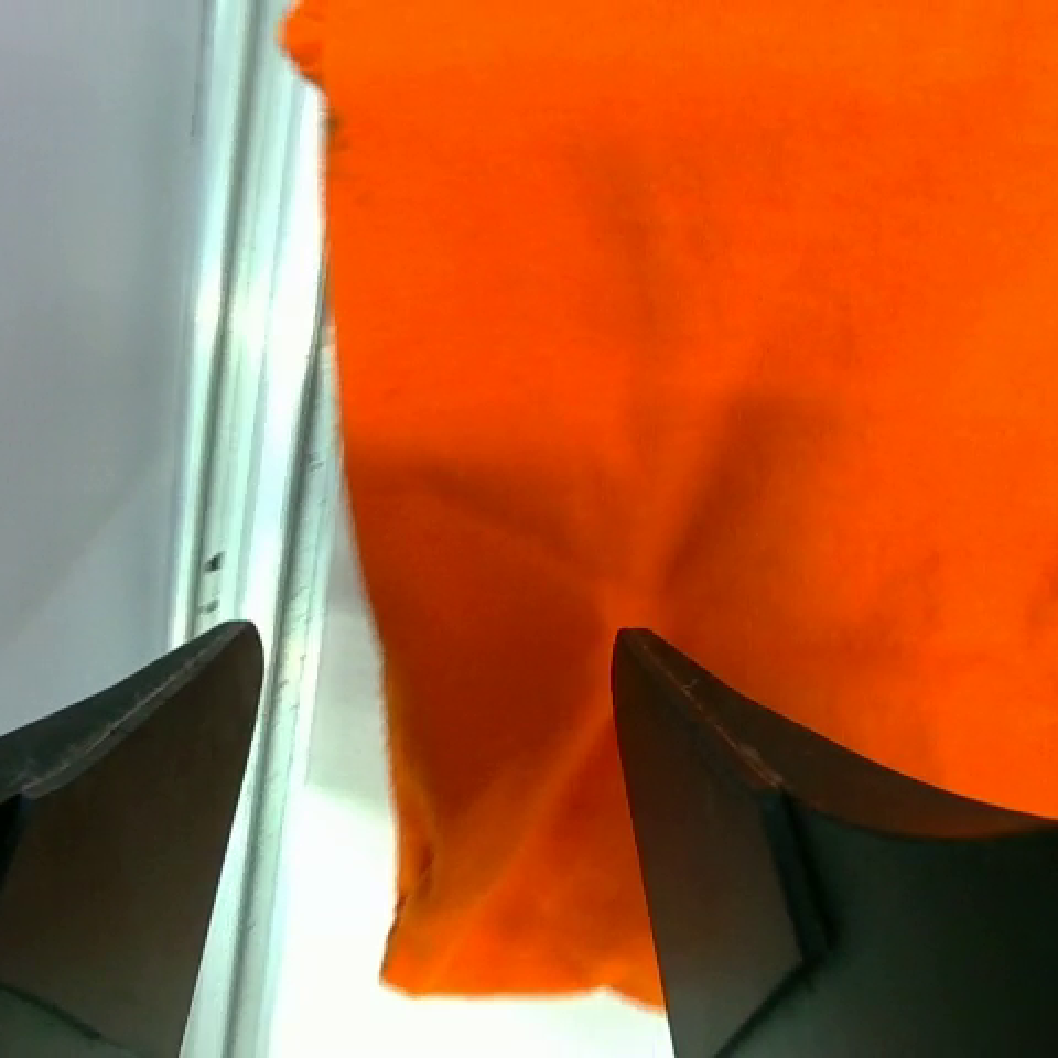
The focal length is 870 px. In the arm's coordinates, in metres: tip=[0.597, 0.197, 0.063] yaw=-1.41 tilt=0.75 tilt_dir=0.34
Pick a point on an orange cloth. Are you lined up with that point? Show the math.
Orange cloth: at (757, 318)
Where the gripper would land, going straight down: (442, 630)
Gap right in the picture ≈ 0.054 m
Gap up in the picture ≈ 0.056 m
Picture right, in the arm's axes = (cos(yaw), sin(yaw)) = (cos(-1.41), sin(-1.41)) = (0.160, -0.987)
Picture up, in the arm's axes = (-sin(yaw), cos(yaw)) = (0.987, 0.160)
Move = gap right * picture right + gap up * picture up = 0.054 * (0.160, -0.987) + 0.056 * (0.987, 0.160) = (0.064, -0.044) m
New position = tip + move = (0.597, 0.197) + (0.064, -0.044) = (0.661, 0.153) m
Length of the move = sqrt(0.064^2 + (-0.044)^2) = 0.078 m
Lined up (within 0.02 m)? 0.078 >= 0.02, so no
